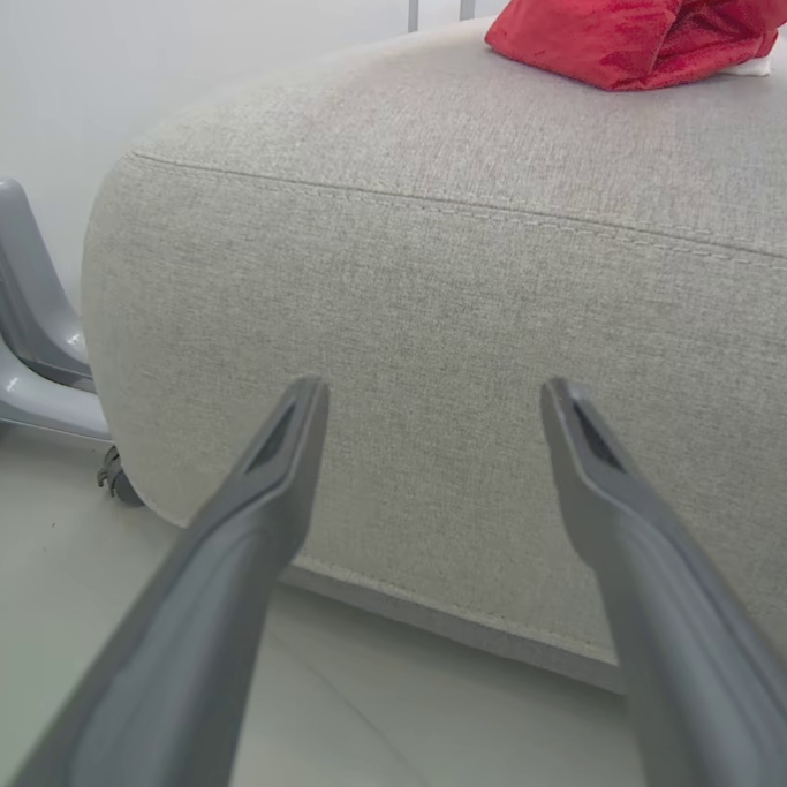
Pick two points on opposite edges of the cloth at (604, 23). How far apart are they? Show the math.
Physical size ≈ 15.2 cm
Edge pixels: (493, 23), (782, 23)
Size in the image = 782 − 493 = 289 px
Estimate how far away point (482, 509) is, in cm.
25.0
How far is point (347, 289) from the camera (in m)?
0.23
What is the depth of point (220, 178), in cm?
24.6
